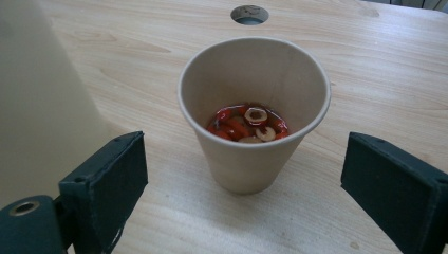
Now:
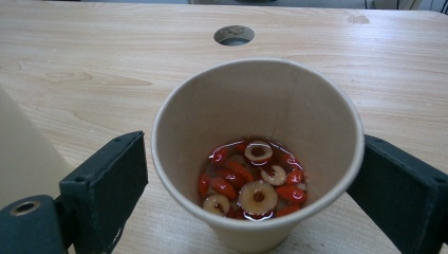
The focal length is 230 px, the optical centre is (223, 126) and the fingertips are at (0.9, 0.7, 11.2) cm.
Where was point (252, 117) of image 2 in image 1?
[254, 85]
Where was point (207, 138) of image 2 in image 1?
[217, 99]
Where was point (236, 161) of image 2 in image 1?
[237, 121]
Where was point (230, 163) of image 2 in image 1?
[232, 122]
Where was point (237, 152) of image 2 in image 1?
[238, 115]
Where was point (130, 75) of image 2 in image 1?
[151, 42]
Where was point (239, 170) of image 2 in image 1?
[238, 128]
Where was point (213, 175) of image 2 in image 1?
[218, 128]
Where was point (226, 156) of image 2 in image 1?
[229, 115]
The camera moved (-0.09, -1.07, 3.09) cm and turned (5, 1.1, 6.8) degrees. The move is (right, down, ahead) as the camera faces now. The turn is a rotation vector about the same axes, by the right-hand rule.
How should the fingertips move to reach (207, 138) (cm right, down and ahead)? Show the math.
Match in image 1: (217, 99)
Lens distortion: small
With the camera's turn undone = (217, 99) rotated by (-5, -1.1, -6.8) degrees = (211, 120)
Disparity in y = 120 - 138 = -18 px
Pixels from centre = 120 - 126 = -6 px
Depth = (focal length · move down - pixels from centre · move ahead) / disparity = (230 · (-1.07) - (-6) · 3.09) / (-18) = (-246.1 - (-18.54)) / (-18) = -227.56 / (-18) = 12.6 cm
Right of the camera = (x - centre x) · depth / focal length = (207 - 223) · 12.6 / 230 = -0.9 cm
Down from the camera = (y - centre y) · depth / focal length = (138 - 126) · 12.6 / 230 = 0.7 cm
From the fingertips = (right, down, depth) - fingertips = (-0.9, 0.7, 12.6) - (0.9, 0.7, 11.2) = (-1.8, 0.0, 1.4) cm
Is that point where the fingertips would close? maybe
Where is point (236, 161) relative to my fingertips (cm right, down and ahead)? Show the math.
Match in image 1: (237, 121)
Lens distortion: small
With the camera's turn undone = (237, 121) rotated by (-5, -1.1, -6.8) degrees = (233, 140)
Disparity in y = 140 - 161 = -21 px
Pixels from centre = 140 - 126 = 14 px
Depth = (focal length · move down - pixels from centre · move ahead) / disparity = (230 · (-1.07) - 14 · 3.09) / (-21) = (-246.1 - 43.26) / (-21) = -289.36 / (-21) = 13.8 cm
Right of the camera = (x - centre x) · depth / focal length = (236 - 223) · 13.8 / 230 = 0.8 cm
Down from the camera = (y - centre y) · depth / focal length = (161 - 126) · 13.8 / 230 = 2.1 cm
From the fingertips = (right, down, depth) - fingertips = (0.8, 2.1, 13.8) - (0.9, 0.7, 11.2) = (-0.1, 1.4, 2.6) cm
Is that point where the fingertips would close? no
